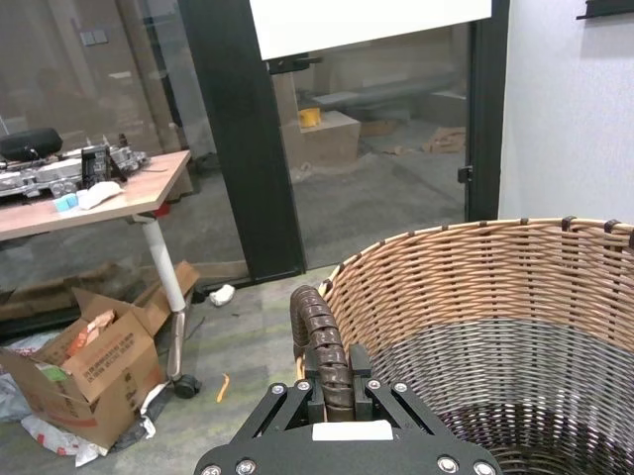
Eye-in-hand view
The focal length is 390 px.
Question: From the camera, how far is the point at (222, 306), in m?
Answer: 1.842m from the camera.

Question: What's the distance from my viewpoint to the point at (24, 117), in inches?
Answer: About 59.7in.

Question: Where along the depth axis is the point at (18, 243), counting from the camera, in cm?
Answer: 181.8cm or so.

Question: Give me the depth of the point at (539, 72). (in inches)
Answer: 60.6in.

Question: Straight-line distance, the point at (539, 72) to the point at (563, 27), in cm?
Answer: I get 18.0cm.

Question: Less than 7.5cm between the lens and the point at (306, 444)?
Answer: no

